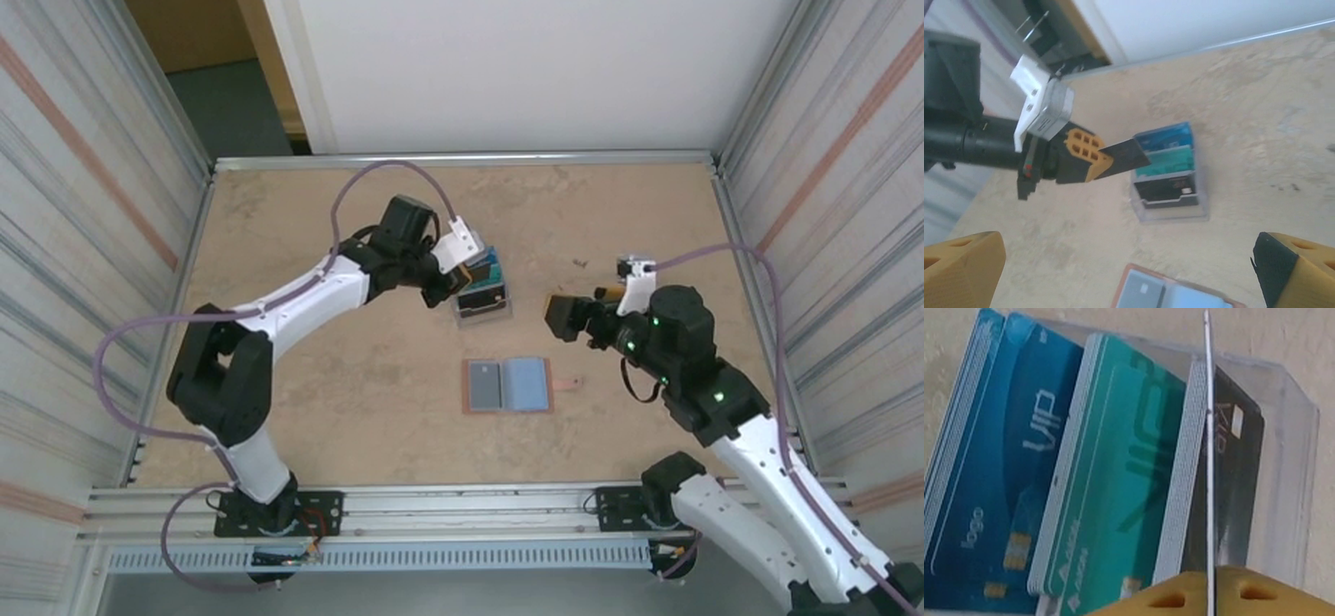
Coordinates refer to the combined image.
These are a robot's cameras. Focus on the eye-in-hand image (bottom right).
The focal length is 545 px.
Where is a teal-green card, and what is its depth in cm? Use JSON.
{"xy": [1121, 469], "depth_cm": 18.4}
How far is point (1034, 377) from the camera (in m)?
0.19
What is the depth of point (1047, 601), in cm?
16.6
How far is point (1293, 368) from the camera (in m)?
0.25
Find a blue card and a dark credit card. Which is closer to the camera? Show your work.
Blue card: at (993, 469), depth ≈ 17.1 cm
Dark credit card: at (1237, 467), depth ≈ 20.6 cm
Comparison: 17.1 < 20.6
Closer to the camera: blue card
